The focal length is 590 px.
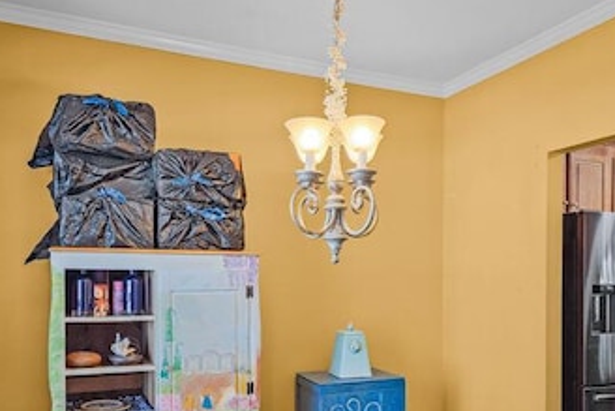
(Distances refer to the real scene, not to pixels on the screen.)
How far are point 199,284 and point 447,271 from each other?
2121 mm

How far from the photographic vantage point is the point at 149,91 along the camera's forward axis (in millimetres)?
3612

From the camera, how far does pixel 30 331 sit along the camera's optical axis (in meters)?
3.18

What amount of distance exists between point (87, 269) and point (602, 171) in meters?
3.52

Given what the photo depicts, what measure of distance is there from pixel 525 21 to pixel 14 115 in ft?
9.29

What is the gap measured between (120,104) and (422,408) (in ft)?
9.49

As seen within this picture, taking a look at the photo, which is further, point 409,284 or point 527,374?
point 409,284

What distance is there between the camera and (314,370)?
384 cm

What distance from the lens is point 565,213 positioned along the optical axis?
393cm

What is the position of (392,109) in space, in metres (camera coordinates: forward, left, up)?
(4.32, -0.61, 0.66)

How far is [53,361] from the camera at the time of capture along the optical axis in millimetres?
2621

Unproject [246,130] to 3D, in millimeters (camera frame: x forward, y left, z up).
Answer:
(3852, 384, 460)

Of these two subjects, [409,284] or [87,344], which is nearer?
[87,344]

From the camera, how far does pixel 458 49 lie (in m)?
3.79

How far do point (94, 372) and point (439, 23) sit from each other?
8.46ft

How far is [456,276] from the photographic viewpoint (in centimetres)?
423

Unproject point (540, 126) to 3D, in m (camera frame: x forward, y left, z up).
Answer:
(3.57, -1.39, 0.46)

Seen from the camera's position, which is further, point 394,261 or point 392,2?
point 394,261

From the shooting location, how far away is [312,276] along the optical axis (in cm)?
393

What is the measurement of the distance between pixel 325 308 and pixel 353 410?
0.76m

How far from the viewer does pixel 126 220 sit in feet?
9.32
